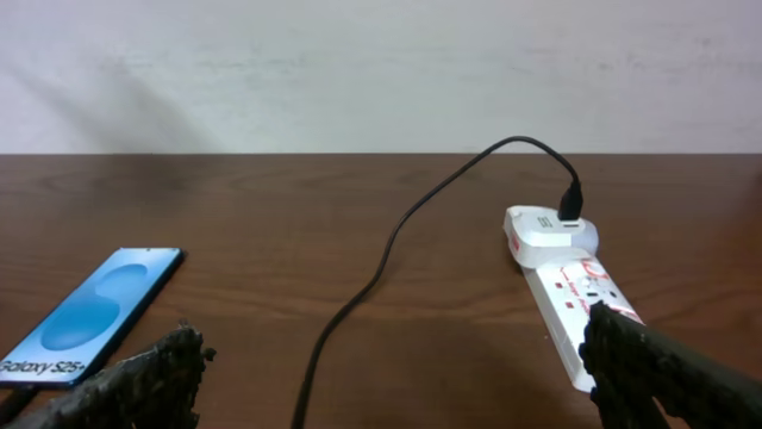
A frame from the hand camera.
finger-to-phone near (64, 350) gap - 31.1cm.
